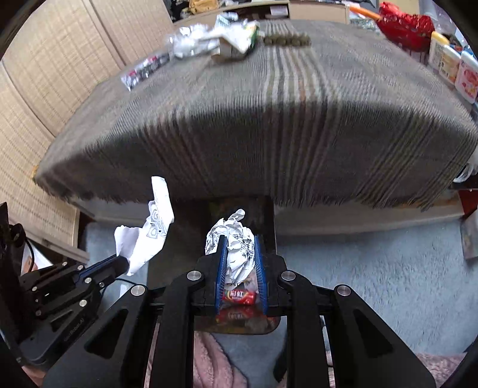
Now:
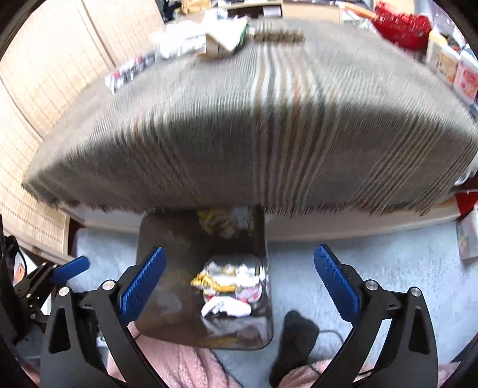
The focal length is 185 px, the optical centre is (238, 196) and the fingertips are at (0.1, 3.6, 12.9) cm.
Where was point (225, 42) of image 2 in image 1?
[238, 45]
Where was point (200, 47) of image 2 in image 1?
[213, 48]
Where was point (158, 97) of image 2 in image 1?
[177, 94]
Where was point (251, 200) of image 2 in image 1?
[261, 190]
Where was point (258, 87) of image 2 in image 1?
[270, 86]
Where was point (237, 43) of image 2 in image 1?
[249, 45]
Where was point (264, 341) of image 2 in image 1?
[270, 327]
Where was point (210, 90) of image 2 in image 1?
[226, 89]
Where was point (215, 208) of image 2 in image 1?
[227, 199]
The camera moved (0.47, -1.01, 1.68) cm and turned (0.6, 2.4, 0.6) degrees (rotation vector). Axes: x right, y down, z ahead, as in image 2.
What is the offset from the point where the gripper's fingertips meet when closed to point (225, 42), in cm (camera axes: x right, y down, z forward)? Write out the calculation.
In image 1: (238, 45)
Lens distortion: too large to triangulate
Depth by eye ≈ 13.5 cm
Right of the camera ≈ -1.3 cm
Down from the camera ≈ -15.3 cm
Offset = (right, down, depth) − fingertips = (-1.3, -15.3, 13.5) − (0.1, 3.6, 12.9) = (-1.4, -18.9, 0.6) cm
Would the fingertips close on that exact spot? no
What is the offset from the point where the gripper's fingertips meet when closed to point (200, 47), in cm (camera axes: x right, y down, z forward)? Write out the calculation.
In image 1: (213, 48)
Lens distortion: too large to triangulate
Depth by eye ≈ 18.9 cm
Right of the camera ≈ -5.4 cm
Down from the camera ≈ -20.8 cm
Offset = (right, down, depth) − fingertips = (-5.4, -20.8, 18.9) − (0.1, 3.6, 12.9) = (-5.5, -24.4, 6.0) cm
Would the fingertips close on that exact spot? no
